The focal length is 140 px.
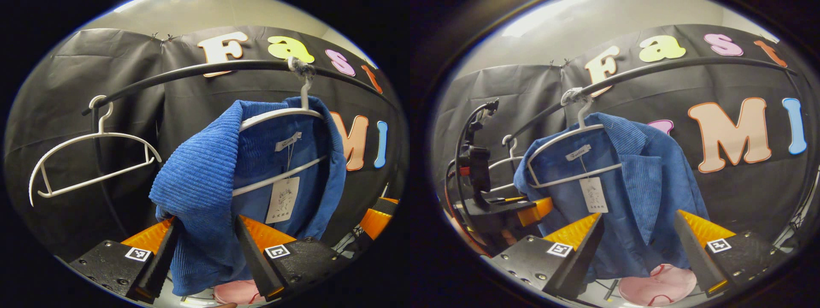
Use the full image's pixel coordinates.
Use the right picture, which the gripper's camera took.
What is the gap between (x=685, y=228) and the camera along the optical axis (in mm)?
89

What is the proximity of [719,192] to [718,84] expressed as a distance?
1.691ft

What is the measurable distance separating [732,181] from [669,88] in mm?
512

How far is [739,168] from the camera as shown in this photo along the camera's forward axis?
0.369 metres

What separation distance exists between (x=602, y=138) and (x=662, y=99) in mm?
389

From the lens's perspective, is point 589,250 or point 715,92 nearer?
point 589,250

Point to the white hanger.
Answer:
[563, 137]

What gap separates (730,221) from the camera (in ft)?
1.289

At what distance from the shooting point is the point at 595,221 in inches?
4.73

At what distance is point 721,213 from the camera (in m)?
0.422

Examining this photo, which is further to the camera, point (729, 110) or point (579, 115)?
point (729, 110)

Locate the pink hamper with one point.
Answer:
[657, 289]

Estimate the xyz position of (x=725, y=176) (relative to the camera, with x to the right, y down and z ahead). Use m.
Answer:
(0.437, 0.104, 0.410)

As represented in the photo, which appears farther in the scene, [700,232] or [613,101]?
[613,101]

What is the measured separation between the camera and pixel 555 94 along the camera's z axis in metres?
0.771

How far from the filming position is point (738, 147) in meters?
0.359

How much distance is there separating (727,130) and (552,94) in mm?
976

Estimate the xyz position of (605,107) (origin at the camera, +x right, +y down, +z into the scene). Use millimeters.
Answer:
(-51, -264, 656)

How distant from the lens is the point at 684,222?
0.098m
